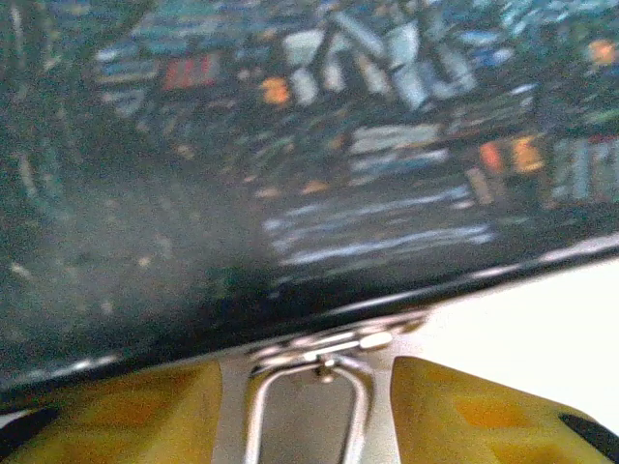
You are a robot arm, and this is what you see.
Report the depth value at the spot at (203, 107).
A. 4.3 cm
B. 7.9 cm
A

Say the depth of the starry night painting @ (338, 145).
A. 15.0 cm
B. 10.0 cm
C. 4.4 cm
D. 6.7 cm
C

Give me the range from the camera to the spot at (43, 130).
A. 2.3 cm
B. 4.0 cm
B

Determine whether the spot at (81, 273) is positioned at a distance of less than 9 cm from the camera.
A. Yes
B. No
A

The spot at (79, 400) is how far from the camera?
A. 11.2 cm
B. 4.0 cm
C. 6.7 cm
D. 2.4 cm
C

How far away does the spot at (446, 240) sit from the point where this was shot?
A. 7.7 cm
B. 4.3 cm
B

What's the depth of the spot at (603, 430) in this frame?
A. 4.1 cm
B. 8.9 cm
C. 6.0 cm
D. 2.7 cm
C

